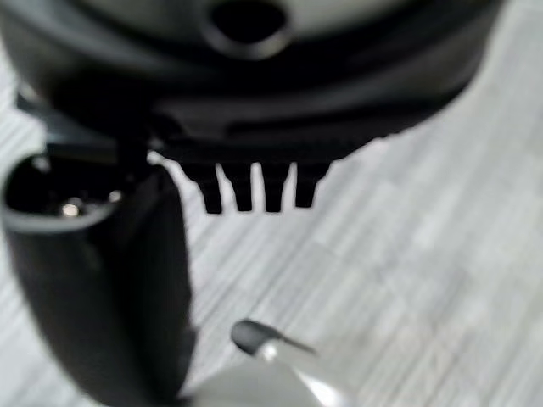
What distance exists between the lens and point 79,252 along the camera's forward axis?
0.280 ft

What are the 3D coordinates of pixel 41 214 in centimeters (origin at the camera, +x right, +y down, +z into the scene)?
(-8.7, 0.1, 9.7)

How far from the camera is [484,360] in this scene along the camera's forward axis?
0.52 meters

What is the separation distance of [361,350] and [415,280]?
0.20 metres

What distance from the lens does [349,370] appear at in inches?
21.34

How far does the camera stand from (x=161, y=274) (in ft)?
0.38

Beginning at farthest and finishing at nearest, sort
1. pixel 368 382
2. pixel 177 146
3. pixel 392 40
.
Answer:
1. pixel 368 382
2. pixel 177 146
3. pixel 392 40

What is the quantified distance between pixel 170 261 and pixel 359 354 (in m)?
0.56

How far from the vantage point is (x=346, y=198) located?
659 mm

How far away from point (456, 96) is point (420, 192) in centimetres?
64.6

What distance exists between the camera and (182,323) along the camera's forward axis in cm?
13.9

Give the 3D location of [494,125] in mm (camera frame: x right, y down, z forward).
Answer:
(577, -220, 661)

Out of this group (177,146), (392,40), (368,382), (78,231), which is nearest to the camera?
(392,40)

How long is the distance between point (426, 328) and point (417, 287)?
0.09 m

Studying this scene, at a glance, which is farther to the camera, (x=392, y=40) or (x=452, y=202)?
(x=452, y=202)

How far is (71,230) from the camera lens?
0.08 meters

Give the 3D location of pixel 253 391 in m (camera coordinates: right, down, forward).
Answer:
(-0.018, 0.191, 0.273)

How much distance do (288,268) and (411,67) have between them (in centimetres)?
60.0

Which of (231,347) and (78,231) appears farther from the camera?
(231,347)

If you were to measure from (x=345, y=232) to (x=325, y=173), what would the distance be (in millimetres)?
532

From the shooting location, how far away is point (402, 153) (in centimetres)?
67.7

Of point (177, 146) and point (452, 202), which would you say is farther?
point (452, 202)

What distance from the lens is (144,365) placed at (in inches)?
4.57
